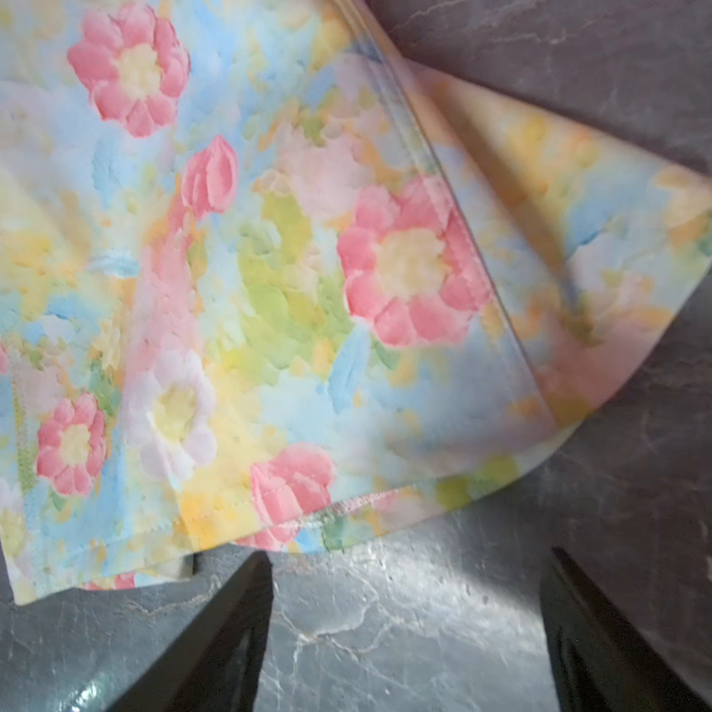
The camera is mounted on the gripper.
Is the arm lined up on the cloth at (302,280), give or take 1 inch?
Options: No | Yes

No

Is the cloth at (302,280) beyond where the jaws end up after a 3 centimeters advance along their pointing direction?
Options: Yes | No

Yes

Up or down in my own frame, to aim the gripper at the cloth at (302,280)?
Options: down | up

up

